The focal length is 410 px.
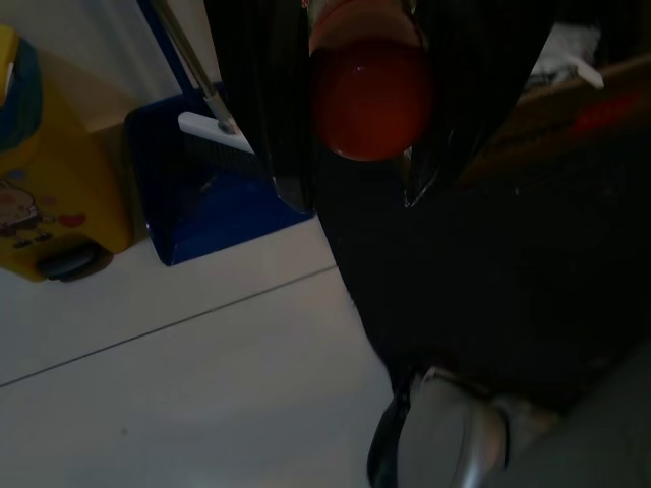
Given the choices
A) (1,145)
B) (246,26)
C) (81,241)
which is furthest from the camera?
(81,241)

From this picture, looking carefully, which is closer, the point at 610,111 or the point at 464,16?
the point at 464,16

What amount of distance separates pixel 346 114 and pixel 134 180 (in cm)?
62.0

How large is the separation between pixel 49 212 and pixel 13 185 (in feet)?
0.192

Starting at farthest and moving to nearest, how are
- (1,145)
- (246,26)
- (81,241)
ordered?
(81,241) → (1,145) → (246,26)

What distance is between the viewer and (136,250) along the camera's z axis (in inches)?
22.36

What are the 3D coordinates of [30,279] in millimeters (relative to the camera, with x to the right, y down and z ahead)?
(-406, 55, 564)

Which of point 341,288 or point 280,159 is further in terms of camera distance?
point 341,288

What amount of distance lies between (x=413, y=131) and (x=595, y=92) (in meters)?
0.497

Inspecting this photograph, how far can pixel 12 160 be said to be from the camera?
1.306ft

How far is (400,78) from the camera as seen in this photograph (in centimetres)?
7.3

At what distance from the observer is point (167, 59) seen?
1.742ft

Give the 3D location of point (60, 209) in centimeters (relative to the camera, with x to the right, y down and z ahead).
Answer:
(-31.0, -3.4, 48.0)

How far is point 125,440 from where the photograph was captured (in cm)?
47.9

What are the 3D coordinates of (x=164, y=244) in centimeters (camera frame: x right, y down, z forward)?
(-22.1, 0.7, 56.4)

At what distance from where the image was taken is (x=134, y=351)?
518mm

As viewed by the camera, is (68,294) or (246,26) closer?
(246,26)

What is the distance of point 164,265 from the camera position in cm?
55.5

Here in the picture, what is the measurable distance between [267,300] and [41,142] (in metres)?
0.293

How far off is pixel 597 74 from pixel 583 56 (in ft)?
0.090

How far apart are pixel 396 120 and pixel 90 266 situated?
23.11 inches

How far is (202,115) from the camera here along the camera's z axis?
586mm

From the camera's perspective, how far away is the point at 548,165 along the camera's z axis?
0.494m
